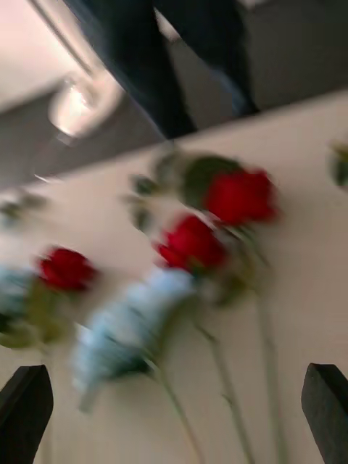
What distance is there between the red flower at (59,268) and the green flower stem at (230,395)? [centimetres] Approximately 27.3cm.
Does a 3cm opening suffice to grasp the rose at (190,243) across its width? No.
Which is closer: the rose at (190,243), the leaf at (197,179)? The rose.
